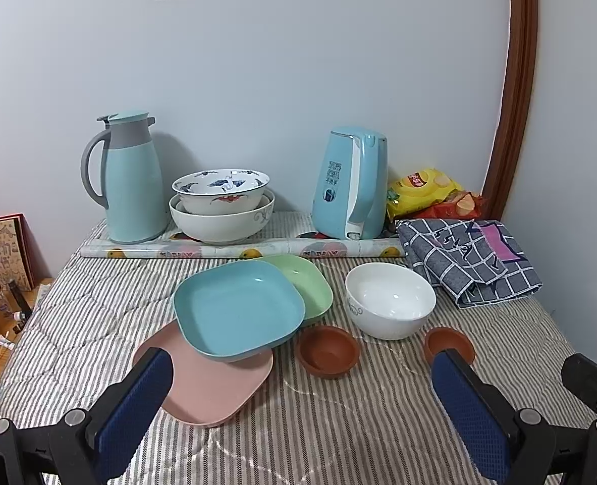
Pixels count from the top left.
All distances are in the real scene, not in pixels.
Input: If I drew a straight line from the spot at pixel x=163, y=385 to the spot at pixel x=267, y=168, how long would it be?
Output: 59.8 cm
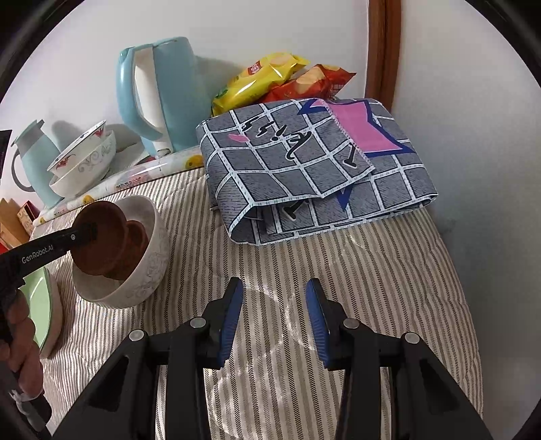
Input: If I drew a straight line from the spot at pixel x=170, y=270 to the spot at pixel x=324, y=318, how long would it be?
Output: 17.6 cm
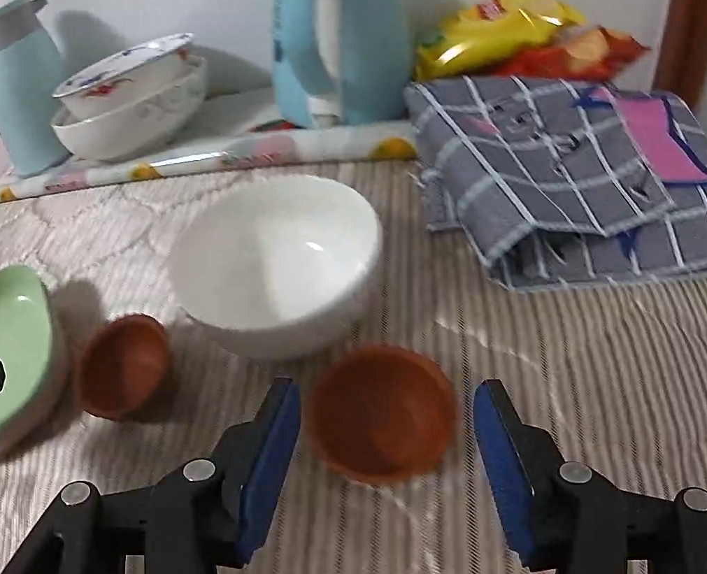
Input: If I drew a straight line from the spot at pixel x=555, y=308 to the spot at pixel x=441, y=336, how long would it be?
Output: 7.9 cm
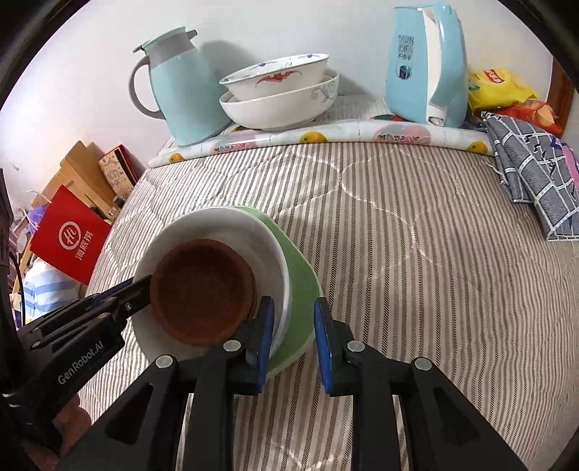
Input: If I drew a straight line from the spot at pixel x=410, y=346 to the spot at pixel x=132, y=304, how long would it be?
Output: 20.3 cm
